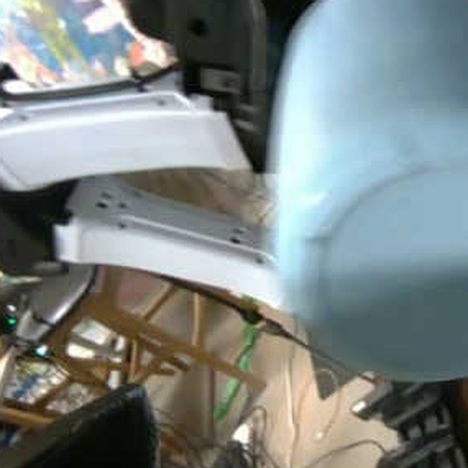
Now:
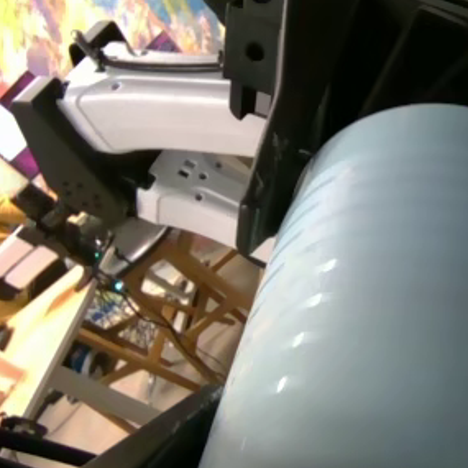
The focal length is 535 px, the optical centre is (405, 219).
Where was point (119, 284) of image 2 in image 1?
[41, 349]
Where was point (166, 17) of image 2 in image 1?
[57, 66]
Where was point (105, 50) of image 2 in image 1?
[6, 87]
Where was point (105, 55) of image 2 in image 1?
[7, 91]
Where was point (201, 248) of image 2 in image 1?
[128, 300]
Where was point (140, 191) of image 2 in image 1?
[59, 228]
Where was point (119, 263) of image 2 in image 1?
[38, 327]
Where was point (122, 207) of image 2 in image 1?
[40, 251]
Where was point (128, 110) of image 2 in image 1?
[39, 141]
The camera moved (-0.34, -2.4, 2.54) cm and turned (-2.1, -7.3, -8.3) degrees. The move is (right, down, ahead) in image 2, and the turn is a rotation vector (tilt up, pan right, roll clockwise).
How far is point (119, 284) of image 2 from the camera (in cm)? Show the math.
Match in image 1: (41, 349)
Lens distortion: too large to triangulate
Depth ≈ 151.1 cm
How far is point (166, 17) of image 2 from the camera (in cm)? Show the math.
Match in image 1: (57, 66)
Lens distortion: too large to triangulate
Depth ≈ 232.7 cm
